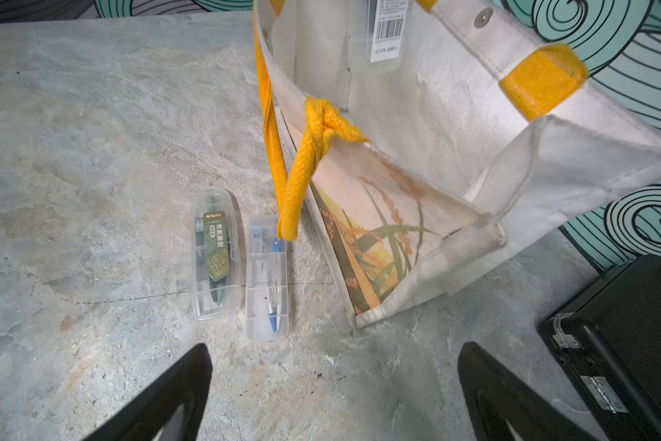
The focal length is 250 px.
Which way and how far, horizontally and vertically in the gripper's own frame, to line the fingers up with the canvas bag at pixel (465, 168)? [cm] In the gripper frame, pointing the fingers straight at the canvas bag at pixel (465, 168) calls for a shift of 11.6 cm to the right and 2.6 cm up.
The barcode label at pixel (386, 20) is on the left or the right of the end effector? Right, no doubt.
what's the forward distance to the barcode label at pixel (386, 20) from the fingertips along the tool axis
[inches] 10.3 in from the fingertips.
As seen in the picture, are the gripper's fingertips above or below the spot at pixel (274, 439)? The gripper's fingertips appear above the spot at pixel (274, 439) in the picture.
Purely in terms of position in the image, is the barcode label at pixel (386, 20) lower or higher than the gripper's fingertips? The barcode label at pixel (386, 20) is higher in the image.
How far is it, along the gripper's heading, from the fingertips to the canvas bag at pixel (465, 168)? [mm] Still 151 mm.
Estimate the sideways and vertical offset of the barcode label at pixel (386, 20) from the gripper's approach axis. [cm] You'd move 5.7 cm to the right and 14.4 cm up.
